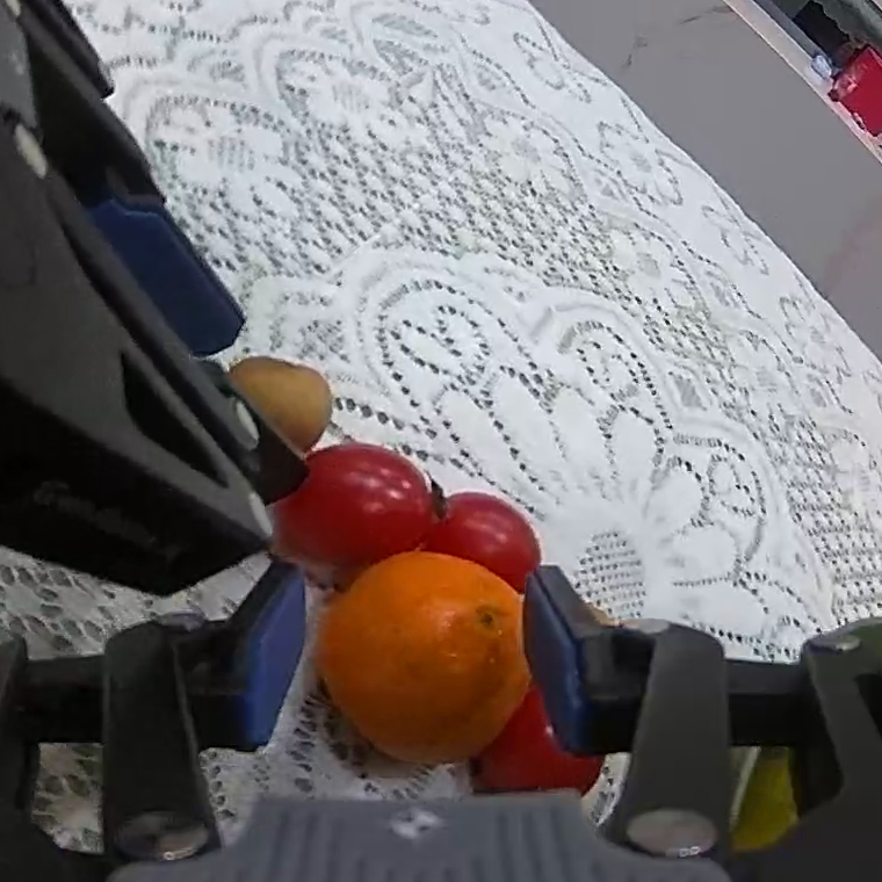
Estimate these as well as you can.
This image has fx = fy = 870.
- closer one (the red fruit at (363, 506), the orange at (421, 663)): orange
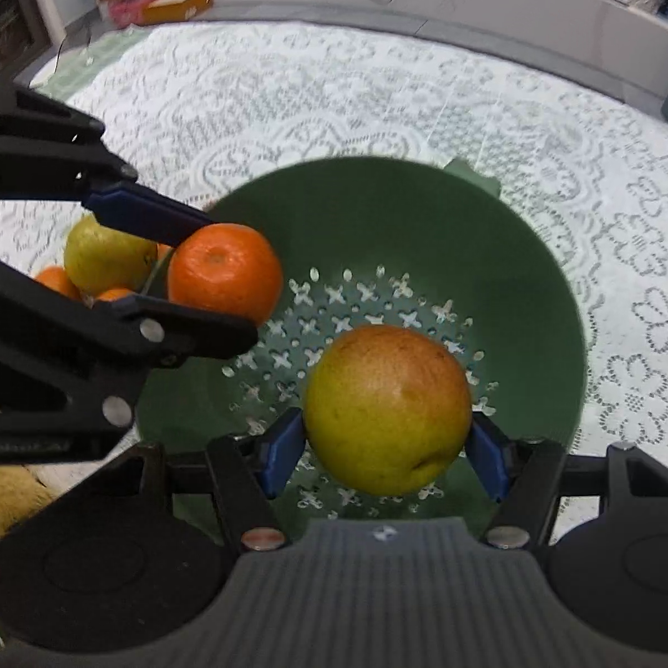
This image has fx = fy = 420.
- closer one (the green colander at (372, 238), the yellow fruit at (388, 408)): yellow fruit
